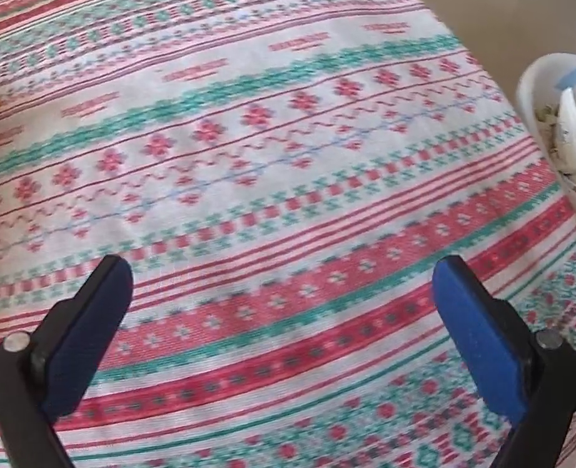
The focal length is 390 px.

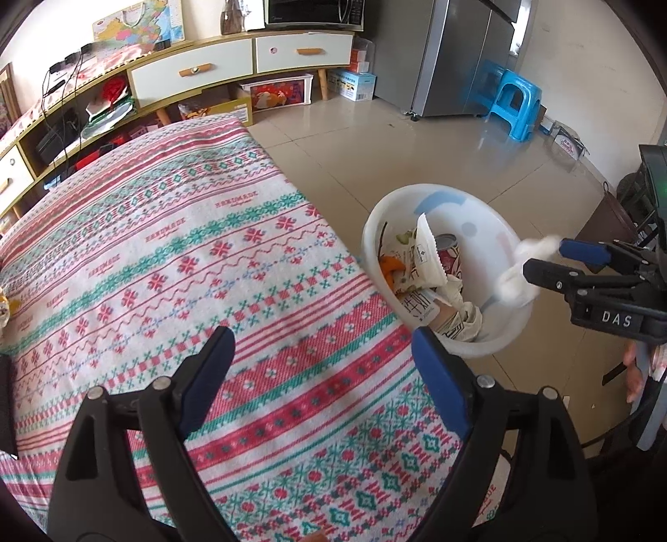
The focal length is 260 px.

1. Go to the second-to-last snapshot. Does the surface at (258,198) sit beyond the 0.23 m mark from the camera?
no
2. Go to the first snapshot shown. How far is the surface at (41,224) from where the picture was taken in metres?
Close to 0.174 m.
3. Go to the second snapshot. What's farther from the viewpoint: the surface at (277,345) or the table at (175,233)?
The table at (175,233) lies farther out.
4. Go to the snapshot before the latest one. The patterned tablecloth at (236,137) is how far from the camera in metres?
Maybe 0.198 m.
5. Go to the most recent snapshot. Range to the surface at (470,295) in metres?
Close to 0.302 m.
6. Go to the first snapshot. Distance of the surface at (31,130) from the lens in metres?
Roughly 0.194 m.
